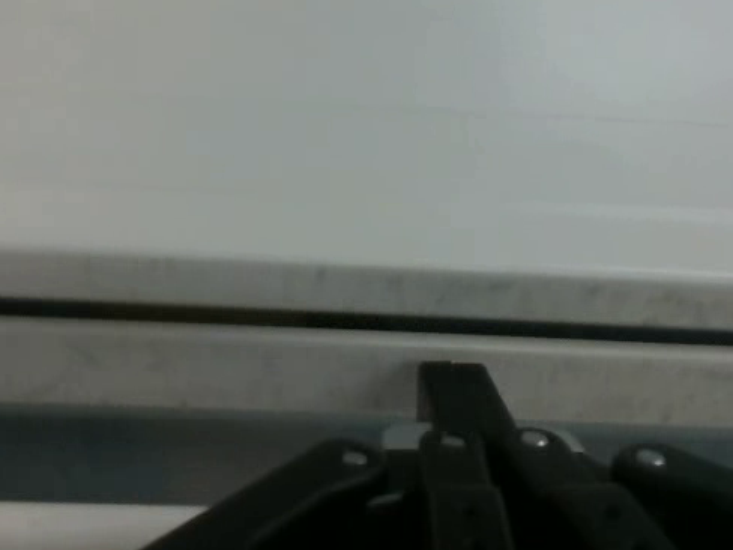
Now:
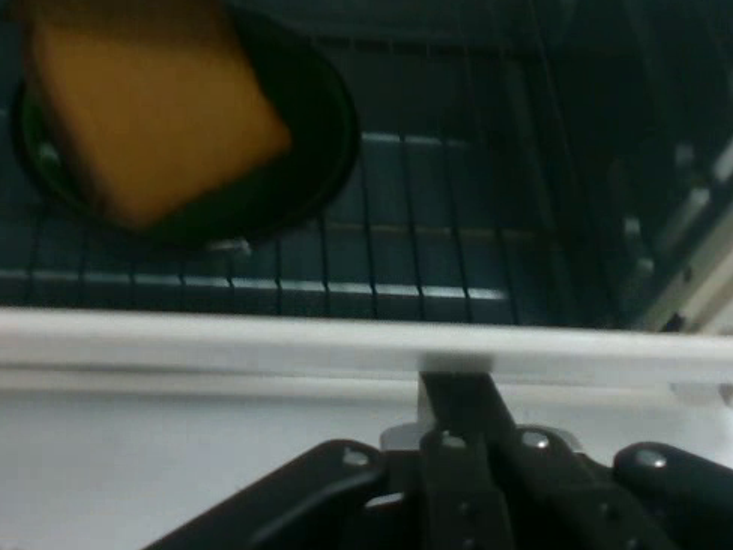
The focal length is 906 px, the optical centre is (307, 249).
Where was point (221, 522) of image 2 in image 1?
on the gripper
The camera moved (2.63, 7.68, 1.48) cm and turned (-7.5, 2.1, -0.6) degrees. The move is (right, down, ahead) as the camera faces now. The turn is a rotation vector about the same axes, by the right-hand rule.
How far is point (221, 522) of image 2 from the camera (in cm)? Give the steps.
In image 1: it moves with the camera, so can't triangulate
Depth: about 11.8 cm
